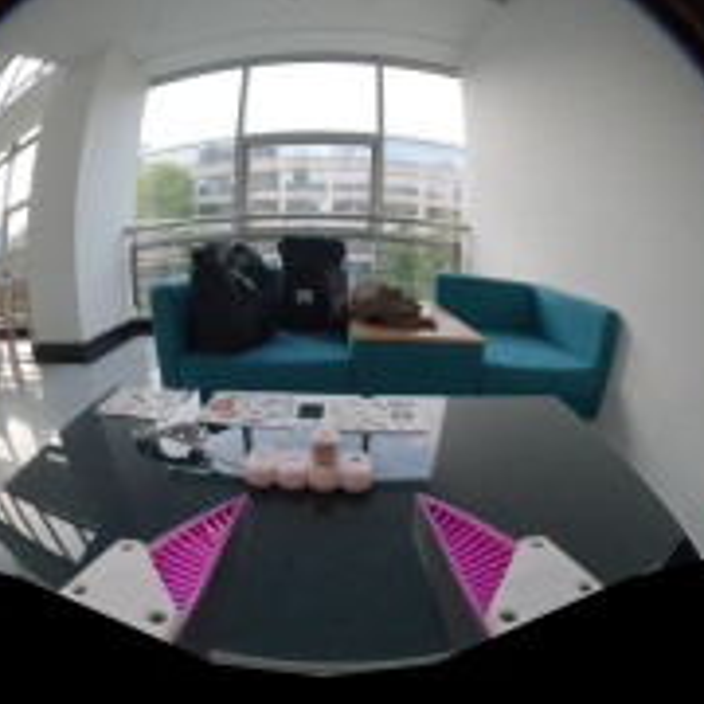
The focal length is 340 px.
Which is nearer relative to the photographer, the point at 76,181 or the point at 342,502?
the point at 342,502

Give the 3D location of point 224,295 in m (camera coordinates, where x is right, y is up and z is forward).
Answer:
(-0.420, 0.193, 1.076)

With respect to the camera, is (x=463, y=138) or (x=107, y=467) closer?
(x=107, y=467)

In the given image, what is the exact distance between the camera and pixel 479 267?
269.1 centimetres

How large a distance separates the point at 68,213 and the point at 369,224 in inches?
106.48

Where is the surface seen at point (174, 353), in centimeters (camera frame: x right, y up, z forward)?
(-61.5, -0.2, 107.7)

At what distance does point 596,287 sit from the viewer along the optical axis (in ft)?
4.199

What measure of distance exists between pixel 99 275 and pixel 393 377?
2782mm

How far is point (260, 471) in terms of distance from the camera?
465 mm

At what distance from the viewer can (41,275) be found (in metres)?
1.982

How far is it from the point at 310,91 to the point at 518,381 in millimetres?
3238

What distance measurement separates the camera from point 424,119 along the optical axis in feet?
9.031

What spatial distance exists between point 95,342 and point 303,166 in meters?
2.493

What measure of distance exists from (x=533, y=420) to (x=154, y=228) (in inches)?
136.92

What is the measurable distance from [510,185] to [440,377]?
176.0cm

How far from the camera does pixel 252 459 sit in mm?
487

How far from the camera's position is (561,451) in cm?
58.0

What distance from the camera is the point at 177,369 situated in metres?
1.095

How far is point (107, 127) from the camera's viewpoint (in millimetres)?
1937

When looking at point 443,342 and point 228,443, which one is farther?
point 443,342

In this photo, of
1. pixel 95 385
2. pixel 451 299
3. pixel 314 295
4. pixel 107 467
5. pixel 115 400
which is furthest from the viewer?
pixel 95 385

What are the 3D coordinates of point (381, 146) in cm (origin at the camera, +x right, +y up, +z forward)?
(31.5, 196.1, 283.7)

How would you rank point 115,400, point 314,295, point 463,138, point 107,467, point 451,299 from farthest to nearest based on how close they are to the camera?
point 463,138 > point 451,299 > point 314,295 > point 115,400 > point 107,467
